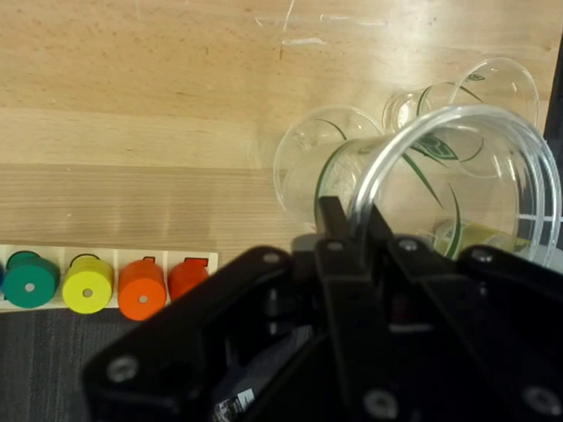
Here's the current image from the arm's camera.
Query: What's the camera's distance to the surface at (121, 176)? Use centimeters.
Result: approx. 36.4 cm
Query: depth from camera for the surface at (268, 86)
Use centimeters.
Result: approx. 39.1 cm
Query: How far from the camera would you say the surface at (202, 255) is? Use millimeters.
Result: approx. 391 mm
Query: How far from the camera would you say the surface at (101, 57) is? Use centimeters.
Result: approx. 34.0 cm
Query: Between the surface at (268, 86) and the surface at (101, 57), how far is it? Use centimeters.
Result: approx. 14.1 cm
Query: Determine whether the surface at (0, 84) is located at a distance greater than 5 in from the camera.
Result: yes
